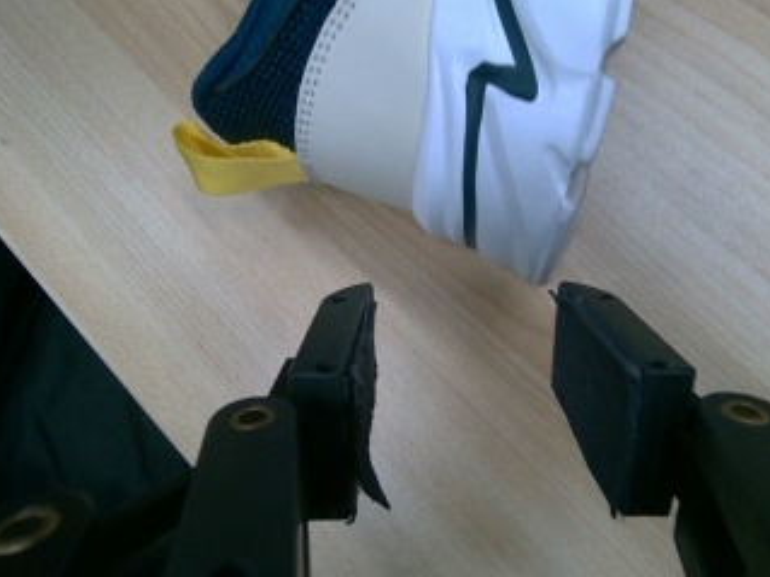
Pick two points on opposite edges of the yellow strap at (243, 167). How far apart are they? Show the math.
True size: about 3.1 cm
Endpoints: (183, 153), (298, 181)
Size in the image = sqrt((298 - 183)^2 + (181 - 153)^2) = 118 px
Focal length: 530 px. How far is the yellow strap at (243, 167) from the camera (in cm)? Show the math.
Distance from the camera = focal length * true size / size in the image = 530 * 3.1 / 118 = 13.9 cm
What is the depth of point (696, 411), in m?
0.070
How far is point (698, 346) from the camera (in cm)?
16.0
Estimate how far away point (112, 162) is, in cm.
19.0
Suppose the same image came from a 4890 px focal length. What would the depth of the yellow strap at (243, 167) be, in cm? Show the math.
Distance from the camera = focal length * true size / size in the image = 4890 * 3.1 / 118 = 128.5 cm
